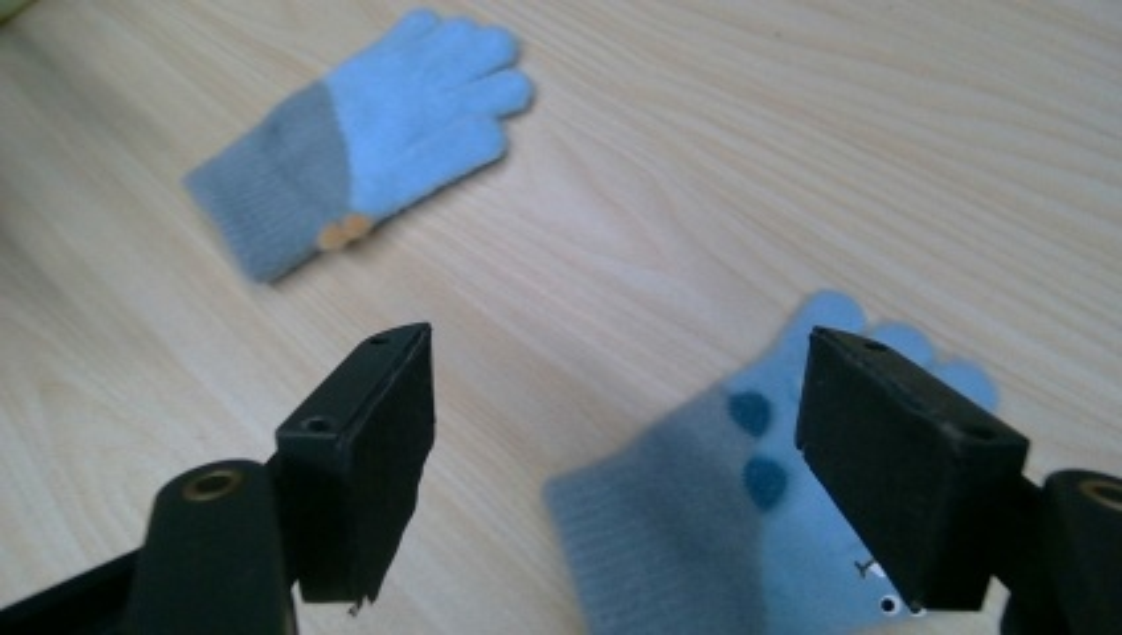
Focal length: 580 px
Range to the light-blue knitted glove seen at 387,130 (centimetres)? 21.8 cm.
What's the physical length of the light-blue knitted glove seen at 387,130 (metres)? 0.134 m.
